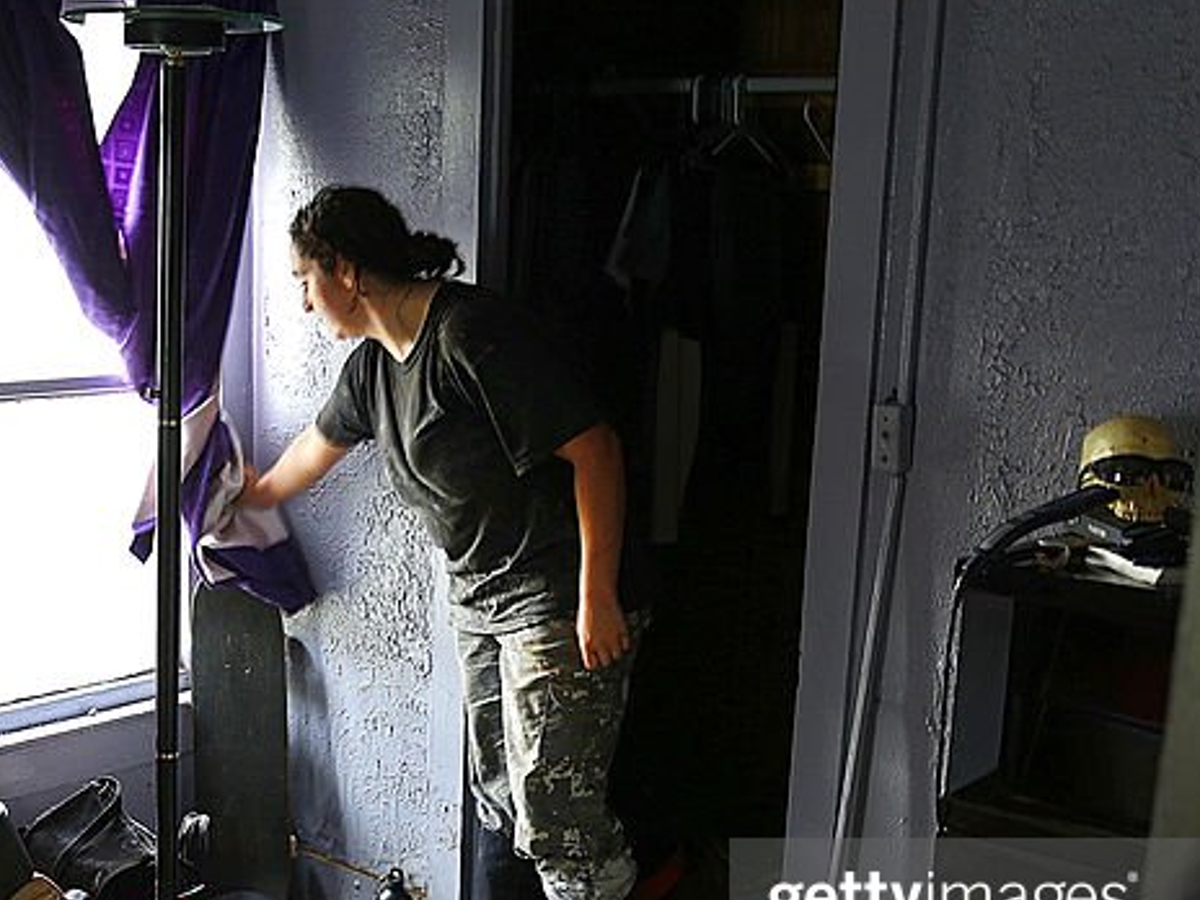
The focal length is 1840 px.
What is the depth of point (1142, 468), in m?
2.623
